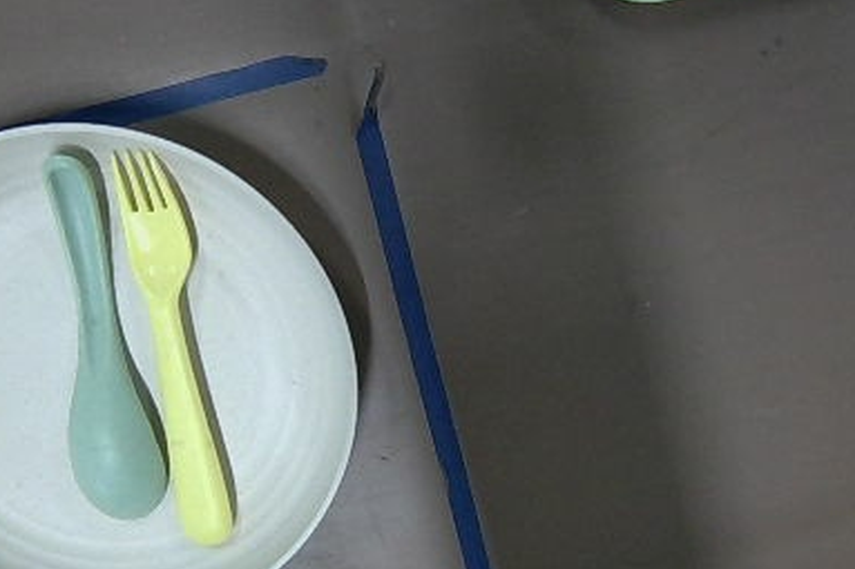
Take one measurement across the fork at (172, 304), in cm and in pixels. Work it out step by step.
Physical size ≈ 16.2 cm
Edge pixels: (143, 151), (219, 546)
Size in pixels = sqrt((219 - 143)^2 + (546 - 151)^2) = 402 px
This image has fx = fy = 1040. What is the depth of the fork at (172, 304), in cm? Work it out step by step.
Depth = focal length * physical size / size in pixels = 1040 * 16.2 / 402 = 41.9 cm
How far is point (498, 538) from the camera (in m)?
0.44
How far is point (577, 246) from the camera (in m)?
0.42
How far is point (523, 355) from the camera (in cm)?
42.6
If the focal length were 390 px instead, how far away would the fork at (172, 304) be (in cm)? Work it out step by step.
Depth = focal length * physical size / size in pixels = 390 * 16.2 / 402 = 15.7 cm
